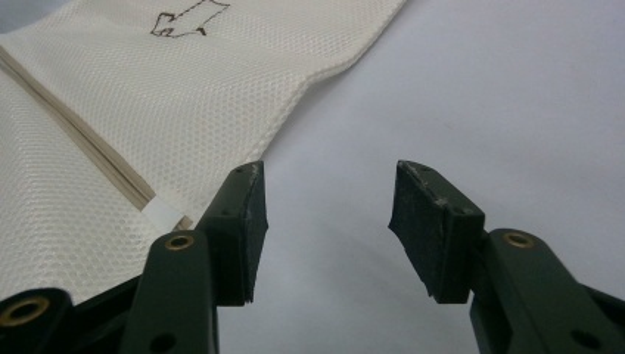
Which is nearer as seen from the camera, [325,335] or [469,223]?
[469,223]

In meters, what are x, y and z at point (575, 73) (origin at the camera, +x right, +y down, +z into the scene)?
(0.146, -0.057, 0.176)

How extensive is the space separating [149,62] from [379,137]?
0.193 m

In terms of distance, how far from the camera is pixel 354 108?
19.2 cm

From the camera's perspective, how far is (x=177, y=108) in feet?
0.695

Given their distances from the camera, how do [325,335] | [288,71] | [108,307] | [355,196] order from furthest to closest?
1. [288,71]
2. [355,196]
3. [325,335]
4. [108,307]

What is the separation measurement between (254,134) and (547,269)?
0.154 meters

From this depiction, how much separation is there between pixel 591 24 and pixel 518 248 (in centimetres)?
21.0

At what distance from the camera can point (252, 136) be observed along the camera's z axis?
0.185m

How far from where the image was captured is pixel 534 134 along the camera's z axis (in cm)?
16.0

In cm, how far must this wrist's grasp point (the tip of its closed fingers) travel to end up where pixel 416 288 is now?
5.5

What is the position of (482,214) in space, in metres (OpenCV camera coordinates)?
(0.038, 0.009, 0.072)

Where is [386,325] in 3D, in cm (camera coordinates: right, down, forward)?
(2.9, 5.8, 12.5)

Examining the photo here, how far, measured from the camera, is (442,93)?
0.610 ft

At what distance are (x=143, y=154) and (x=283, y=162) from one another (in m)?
0.092

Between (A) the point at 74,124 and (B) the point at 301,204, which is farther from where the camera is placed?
(A) the point at 74,124

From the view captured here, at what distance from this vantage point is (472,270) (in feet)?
0.242

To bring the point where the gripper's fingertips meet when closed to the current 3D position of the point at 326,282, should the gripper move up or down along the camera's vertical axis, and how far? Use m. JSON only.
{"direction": "down", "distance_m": 0.039}

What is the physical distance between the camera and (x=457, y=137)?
167mm

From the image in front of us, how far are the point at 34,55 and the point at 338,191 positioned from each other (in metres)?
0.317

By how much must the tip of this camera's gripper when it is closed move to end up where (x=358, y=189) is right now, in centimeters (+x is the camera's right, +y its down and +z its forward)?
(1.5, 0.0, 5.0)

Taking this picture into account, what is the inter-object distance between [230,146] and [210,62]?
8.4 cm

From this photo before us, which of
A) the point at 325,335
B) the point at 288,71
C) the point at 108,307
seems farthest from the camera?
the point at 288,71

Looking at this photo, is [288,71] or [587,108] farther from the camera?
[288,71]

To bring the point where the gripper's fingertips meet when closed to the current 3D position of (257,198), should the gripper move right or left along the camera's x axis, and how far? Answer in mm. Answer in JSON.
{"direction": "left", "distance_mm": 24}

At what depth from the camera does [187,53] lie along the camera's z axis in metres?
0.247

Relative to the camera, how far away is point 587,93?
6.57 inches
